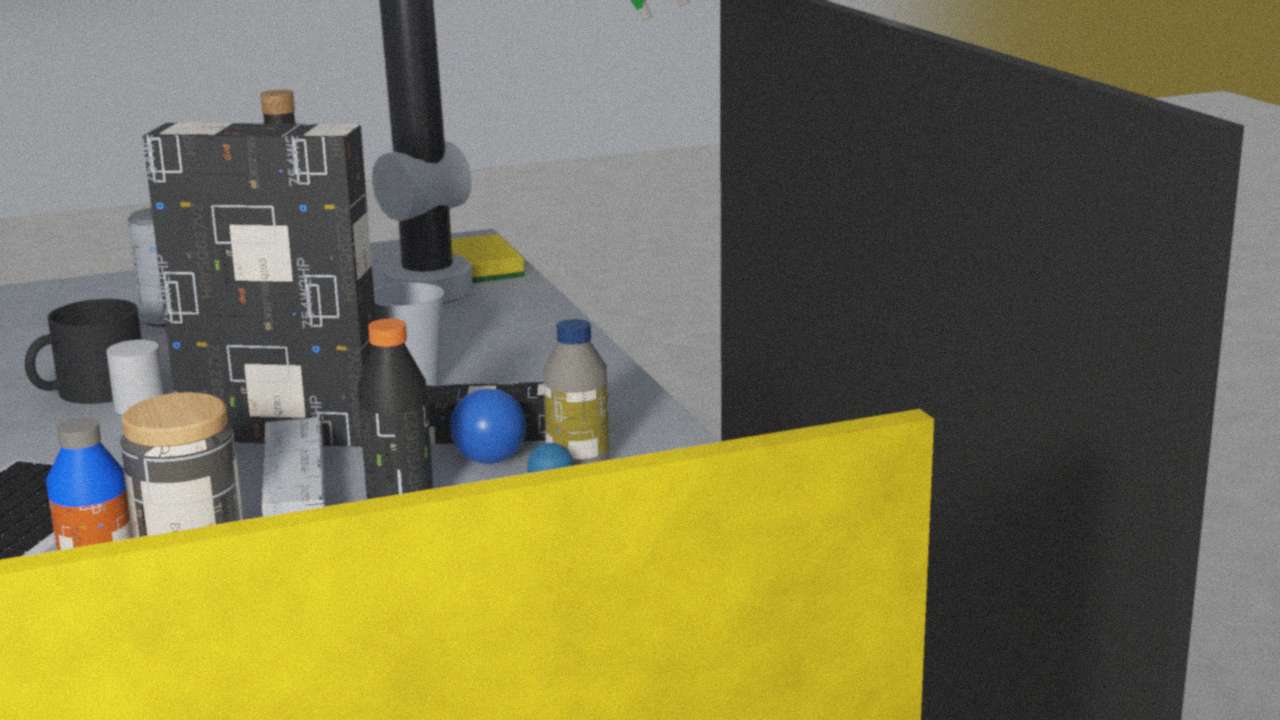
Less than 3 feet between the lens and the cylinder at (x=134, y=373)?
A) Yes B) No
B
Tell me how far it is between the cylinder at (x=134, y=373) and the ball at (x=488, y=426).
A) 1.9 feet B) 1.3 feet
B
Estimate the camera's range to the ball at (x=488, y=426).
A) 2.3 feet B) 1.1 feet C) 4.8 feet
C
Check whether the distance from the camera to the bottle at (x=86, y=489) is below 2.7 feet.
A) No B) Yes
A
